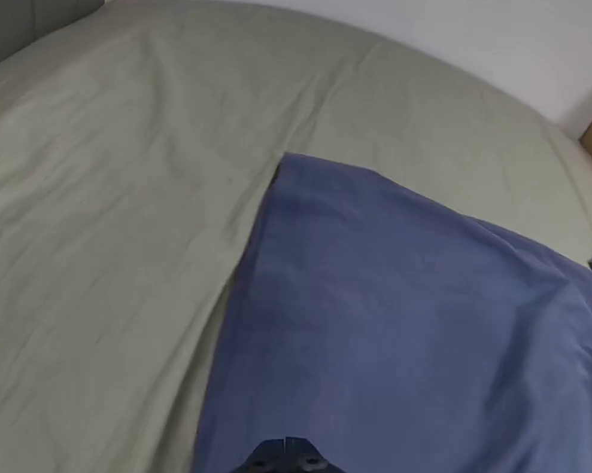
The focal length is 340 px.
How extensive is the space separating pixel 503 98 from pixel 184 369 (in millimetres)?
963

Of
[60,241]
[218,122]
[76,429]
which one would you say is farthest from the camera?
[218,122]

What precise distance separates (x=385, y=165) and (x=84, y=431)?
34.4 centimetres

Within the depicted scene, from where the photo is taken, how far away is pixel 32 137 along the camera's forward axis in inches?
10.78

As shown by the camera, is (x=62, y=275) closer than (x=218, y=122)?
Yes

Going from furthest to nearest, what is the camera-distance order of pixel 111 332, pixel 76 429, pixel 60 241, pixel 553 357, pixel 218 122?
pixel 218 122 > pixel 553 357 > pixel 60 241 > pixel 111 332 > pixel 76 429

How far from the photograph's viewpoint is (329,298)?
0.736 ft

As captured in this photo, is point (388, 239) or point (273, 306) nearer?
point (273, 306)

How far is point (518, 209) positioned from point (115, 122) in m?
0.47

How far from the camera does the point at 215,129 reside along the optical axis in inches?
12.72

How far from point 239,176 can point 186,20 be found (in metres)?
0.52

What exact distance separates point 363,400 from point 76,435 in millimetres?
165

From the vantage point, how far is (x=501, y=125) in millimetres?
592

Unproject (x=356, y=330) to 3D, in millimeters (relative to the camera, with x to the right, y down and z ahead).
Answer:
(40, 60, 213)

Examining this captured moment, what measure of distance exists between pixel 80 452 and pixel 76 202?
18.4cm

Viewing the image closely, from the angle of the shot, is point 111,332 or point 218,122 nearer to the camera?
point 111,332

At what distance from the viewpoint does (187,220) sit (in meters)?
0.24

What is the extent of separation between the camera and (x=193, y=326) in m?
0.19

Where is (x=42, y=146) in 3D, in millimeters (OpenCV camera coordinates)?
(-241, -99, 266)

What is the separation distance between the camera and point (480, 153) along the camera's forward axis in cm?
45.1

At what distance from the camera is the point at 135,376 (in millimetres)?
162

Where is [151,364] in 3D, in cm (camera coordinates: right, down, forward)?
(-8.1, 6.9, 16.8)

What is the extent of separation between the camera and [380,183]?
0.33 m
